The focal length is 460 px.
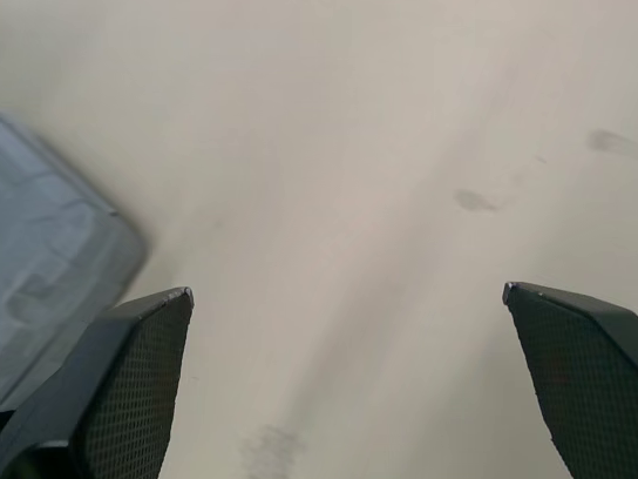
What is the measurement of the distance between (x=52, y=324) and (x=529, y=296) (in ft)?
0.741

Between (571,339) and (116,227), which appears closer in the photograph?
(571,339)

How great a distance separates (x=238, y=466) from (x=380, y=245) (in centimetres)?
10.5

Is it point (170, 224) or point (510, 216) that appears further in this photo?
point (170, 224)

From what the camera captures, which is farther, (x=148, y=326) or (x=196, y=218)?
(x=196, y=218)

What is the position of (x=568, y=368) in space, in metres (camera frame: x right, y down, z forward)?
(0.042, 0.022, 0.079)

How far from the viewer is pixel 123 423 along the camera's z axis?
0.063 m

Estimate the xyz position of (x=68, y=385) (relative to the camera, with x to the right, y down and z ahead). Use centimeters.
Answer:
(-3.3, 1.9, 5.9)

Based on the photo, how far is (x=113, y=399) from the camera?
0.061 metres

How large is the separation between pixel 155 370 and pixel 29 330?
0.619 ft

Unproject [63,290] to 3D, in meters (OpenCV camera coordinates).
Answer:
(-0.130, 0.026, 0.228)

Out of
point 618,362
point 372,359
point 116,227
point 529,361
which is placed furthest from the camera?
point 116,227

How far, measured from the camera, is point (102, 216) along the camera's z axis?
0.236 metres

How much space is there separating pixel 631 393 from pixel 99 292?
0.236 m

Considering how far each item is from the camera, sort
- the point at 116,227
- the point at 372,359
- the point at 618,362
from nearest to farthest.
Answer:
the point at 618,362
the point at 372,359
the point at 116,227

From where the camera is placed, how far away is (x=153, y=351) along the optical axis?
75mm

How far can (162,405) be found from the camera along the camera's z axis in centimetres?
7.8

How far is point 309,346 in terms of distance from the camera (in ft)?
0.618

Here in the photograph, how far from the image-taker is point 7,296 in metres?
0.220

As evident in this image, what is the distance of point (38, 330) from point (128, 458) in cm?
19.7

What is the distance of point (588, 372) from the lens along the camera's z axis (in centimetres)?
7.3

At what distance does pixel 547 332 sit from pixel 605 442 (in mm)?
21

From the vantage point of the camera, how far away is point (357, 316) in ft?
0.606
